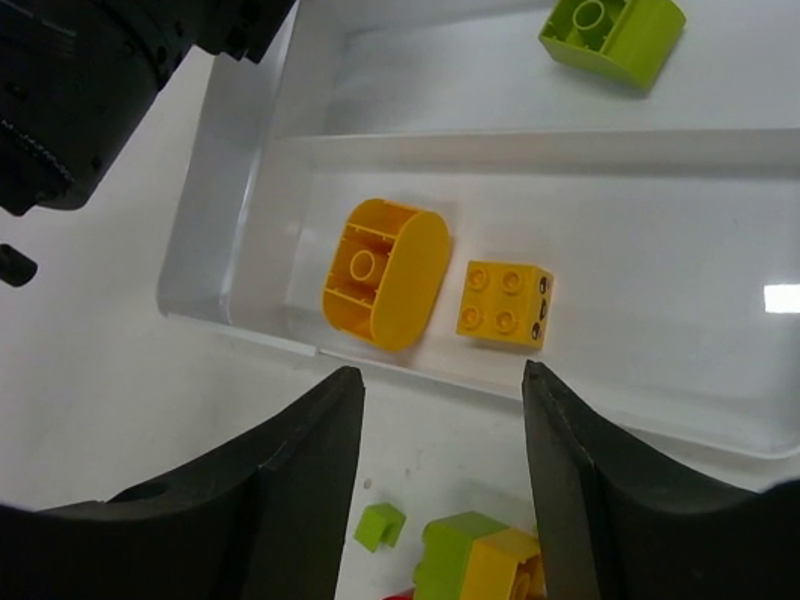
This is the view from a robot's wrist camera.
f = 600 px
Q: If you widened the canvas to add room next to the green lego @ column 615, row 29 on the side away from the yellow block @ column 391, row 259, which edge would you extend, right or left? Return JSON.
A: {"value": "right"}
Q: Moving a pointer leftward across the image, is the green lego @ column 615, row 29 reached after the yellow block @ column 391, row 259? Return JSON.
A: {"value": "no"}
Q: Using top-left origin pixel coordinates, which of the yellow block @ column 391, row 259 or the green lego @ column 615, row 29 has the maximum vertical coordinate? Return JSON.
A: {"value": "the yellow block"}
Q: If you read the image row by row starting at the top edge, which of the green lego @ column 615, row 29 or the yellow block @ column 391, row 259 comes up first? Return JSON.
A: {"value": "the green lego"}
